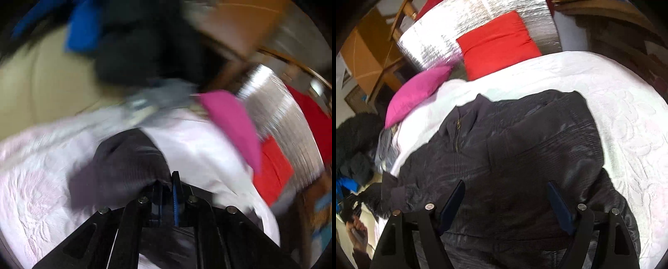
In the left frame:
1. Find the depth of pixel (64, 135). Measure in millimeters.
Roughly 225mm
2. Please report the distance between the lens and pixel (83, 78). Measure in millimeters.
Roughly 230mm
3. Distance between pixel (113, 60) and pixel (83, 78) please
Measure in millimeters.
Roughly 98mm
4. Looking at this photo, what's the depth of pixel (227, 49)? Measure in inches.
Roughly 20.5in
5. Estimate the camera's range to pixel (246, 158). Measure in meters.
Roughly 0.446m
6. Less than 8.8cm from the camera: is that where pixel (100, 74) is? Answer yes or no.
No
